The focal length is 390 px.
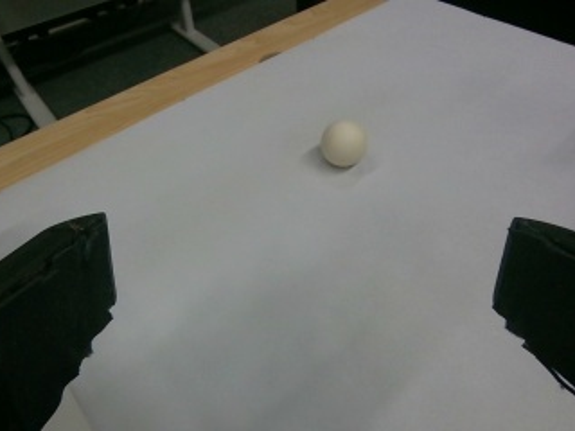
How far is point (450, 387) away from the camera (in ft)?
0.77

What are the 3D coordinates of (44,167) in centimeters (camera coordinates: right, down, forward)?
(-25.0, -4.9, 38.6)

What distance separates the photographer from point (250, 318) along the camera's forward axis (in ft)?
0.85

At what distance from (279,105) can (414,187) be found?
169 mm

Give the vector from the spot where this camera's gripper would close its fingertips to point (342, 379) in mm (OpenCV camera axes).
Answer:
(29, 91, 122)

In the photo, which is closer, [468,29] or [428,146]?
[428,146]

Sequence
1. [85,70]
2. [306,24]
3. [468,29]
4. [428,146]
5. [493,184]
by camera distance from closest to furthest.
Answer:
[493,184] < [428,146] < [468,29] < [306,24] < [85,70]

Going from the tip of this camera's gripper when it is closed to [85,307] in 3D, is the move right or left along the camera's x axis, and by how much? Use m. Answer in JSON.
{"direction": "left", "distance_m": 0.044}

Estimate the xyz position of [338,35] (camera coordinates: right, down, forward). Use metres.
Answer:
(0.067, -0.236, 0.513)

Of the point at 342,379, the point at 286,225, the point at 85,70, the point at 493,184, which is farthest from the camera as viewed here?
the point at 85,70

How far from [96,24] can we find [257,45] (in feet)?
6.08

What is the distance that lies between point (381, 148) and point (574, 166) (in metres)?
0.17

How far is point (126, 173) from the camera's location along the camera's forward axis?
0.35 meters

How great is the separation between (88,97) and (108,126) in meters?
1.32

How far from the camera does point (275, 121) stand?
1.305 ft

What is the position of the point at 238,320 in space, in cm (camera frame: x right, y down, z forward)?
(-3.3, 7.0, 25.9)

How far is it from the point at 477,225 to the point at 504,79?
0.23 m

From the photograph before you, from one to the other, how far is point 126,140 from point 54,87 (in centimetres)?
153.8

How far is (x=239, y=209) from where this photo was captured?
0.32 meters

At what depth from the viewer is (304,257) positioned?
0.29 m

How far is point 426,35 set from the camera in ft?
1.68

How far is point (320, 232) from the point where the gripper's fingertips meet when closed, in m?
0.19

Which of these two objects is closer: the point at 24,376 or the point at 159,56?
the point at 24,376

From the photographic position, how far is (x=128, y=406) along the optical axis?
0.22 metres

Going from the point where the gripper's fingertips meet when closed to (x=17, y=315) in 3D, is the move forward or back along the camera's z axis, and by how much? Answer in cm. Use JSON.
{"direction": "back", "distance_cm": 5.6}

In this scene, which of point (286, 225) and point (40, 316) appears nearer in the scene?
point (40, 316)

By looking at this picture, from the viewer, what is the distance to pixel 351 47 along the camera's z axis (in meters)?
0.49
